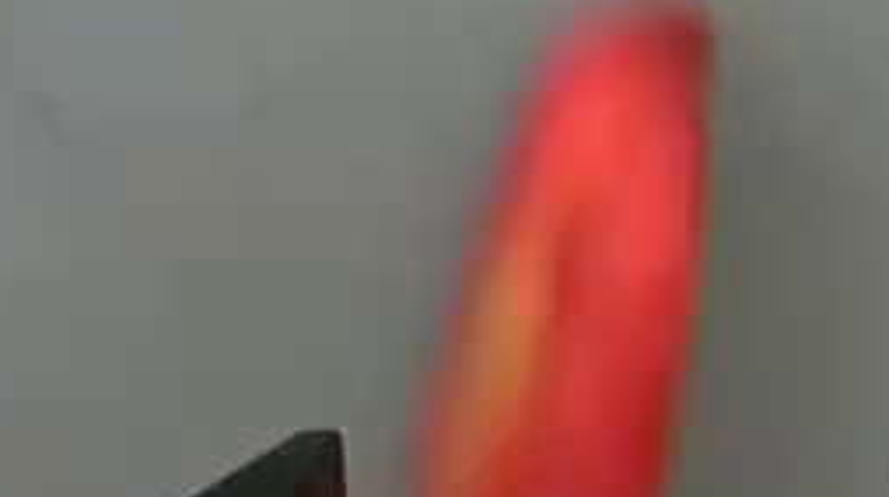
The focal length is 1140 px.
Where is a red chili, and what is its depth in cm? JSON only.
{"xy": [551, 432], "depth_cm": 14.4}
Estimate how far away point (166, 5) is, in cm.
16.4
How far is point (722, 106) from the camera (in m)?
0.175
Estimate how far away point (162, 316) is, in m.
0.168
